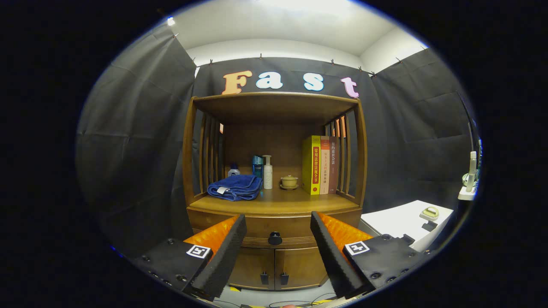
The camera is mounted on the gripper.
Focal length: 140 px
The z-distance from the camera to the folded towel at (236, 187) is 49.7 centimetres.
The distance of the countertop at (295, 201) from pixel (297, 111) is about 41.7 centimetres.
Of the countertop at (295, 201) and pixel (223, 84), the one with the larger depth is pixel (223, 84).
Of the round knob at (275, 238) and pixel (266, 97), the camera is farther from pixel (266, 97).
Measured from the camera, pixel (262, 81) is 131.7 centimetres away.
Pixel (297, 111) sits 56.4 centimetres from the camera.
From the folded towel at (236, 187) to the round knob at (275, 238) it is 25.7 centimetres.
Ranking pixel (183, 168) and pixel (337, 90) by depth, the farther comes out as pixel (337, 90).
